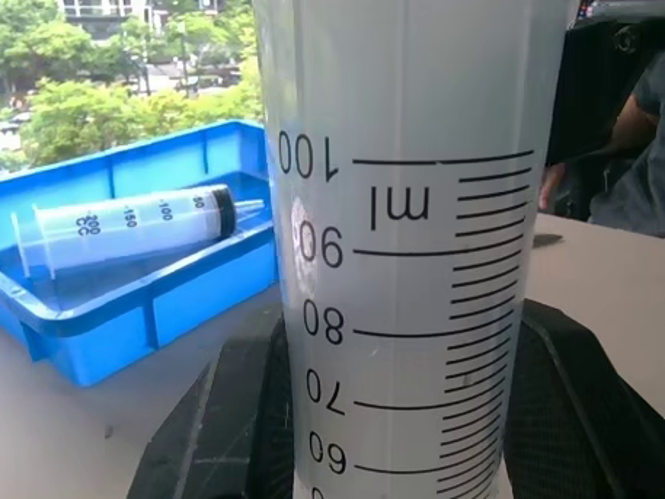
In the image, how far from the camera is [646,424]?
0.06m

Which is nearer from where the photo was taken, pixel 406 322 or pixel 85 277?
pixel 406 322

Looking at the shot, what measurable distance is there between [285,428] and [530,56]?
56 mm

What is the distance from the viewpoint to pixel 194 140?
541 mm

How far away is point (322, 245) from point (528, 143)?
26mm

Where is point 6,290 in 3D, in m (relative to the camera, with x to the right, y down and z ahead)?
(-0.171, 0.022, 0.301)

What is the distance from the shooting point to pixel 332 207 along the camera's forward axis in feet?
0.21

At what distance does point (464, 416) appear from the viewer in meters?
0.07

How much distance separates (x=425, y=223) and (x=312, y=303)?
1.8 centimetres

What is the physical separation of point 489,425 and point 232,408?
0.04 metres

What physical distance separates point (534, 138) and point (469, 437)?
0.04 metres

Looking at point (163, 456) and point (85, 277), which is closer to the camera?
point (163, 456)

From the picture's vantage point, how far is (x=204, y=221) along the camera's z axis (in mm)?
429

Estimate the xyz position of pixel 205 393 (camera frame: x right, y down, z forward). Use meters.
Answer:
(-0.016, 0.018, 0.070)

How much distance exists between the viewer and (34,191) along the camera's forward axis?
0.42m

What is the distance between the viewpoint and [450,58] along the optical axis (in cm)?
5.9

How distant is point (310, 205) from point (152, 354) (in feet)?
0.97

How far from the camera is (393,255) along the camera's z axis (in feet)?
0.21

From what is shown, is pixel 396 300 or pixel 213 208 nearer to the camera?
pixel 396 300

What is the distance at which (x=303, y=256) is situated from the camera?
71 millimetres

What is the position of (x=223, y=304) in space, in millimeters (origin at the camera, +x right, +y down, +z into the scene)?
(-70, 36, 370)
